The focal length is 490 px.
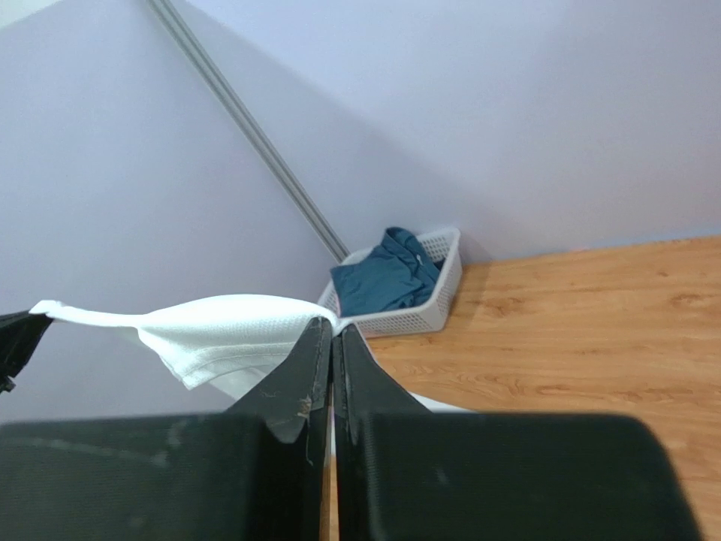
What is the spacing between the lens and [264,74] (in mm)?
1066

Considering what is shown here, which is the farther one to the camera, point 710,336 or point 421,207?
point 421,207

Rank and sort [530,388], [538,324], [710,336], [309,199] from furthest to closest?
[309,199] > [538,324] > [530,388] > [710,336]

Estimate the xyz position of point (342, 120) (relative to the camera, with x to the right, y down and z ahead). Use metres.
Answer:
(-0.039, -0.327, 1.055)

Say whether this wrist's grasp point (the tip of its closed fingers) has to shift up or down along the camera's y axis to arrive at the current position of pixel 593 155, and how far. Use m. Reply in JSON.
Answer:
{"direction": "up", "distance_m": 0.215}

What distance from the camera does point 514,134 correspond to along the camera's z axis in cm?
89.4

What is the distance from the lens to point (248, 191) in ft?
3.86

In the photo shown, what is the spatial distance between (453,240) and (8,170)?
2.862ft

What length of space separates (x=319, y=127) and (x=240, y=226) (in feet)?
0.98

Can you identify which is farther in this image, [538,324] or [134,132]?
[134,132]

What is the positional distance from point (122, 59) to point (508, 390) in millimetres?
994

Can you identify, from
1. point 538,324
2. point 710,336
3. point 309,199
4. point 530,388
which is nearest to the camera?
point 710,336

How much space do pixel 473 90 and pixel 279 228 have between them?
58.7 cm

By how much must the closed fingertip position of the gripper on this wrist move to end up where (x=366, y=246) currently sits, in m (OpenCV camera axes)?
(0.024, -0.082, 1.156)

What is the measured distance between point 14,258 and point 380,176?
29.22 inches

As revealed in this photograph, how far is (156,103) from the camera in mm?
1023

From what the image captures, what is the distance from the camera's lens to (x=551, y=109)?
833 millimetres

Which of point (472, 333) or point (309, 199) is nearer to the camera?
point (472, 333)

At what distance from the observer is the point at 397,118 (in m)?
0.99

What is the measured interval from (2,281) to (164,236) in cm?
30.8

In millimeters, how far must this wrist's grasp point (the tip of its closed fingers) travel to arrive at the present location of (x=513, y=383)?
763

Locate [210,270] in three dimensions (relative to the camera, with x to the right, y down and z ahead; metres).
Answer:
(-0.340, 0.001, 1.080)

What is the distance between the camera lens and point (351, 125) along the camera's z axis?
1054 mm

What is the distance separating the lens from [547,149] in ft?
2.91

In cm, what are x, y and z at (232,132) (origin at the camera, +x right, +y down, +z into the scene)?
(-31.2, -33.6, 116.0)

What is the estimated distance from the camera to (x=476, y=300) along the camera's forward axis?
1058 millimetres

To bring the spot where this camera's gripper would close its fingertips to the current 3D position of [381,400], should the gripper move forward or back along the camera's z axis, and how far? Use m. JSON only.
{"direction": "back", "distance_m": 0.066}
